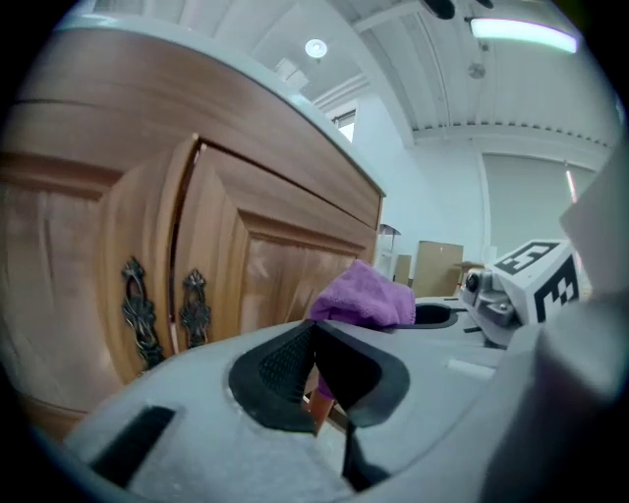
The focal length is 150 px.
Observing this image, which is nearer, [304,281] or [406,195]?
[304,281]

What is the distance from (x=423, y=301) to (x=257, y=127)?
22.7 cm

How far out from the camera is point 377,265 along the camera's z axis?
190.5 centimetres

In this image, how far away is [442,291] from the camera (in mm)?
1549

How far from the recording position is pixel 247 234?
0.354 feet

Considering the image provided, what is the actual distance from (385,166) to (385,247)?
155.8cm

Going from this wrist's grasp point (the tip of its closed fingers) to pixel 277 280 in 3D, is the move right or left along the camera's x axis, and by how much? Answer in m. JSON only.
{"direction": "left", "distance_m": 0.043}

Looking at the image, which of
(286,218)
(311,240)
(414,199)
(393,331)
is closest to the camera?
(393,331)

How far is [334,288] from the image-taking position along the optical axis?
0.116 m

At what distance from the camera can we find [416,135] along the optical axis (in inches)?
74.64

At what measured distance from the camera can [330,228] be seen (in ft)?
0.560

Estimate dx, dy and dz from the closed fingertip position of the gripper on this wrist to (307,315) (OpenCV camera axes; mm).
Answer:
(-17, 27, 60)

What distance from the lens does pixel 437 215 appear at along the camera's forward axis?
1739 millimetres

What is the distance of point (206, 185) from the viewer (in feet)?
0.259

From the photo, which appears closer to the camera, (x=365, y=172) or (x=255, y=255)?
(x=255, y=255)

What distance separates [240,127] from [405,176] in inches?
109.34

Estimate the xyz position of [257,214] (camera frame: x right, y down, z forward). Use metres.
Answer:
(-0.044, -0.026, 0.108)

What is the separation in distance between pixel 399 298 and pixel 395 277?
7.260ft

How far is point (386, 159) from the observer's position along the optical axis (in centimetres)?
233.8

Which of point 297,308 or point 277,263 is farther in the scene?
point 297,308

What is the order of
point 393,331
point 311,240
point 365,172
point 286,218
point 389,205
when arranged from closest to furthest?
point 393,331
point 286,218
point 311,240
point 365,172
point 389,205

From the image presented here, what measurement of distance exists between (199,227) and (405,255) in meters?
2.362

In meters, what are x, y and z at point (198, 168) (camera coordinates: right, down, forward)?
(-0.073, -0.051, 0.073)

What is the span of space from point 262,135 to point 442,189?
2.616 meters

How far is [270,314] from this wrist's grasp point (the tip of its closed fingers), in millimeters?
57

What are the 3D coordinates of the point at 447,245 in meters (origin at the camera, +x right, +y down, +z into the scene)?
(1.772, -0.053, 1.596)

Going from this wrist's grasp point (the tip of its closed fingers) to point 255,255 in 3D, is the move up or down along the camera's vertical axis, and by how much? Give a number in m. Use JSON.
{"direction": "up", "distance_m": 0.048}
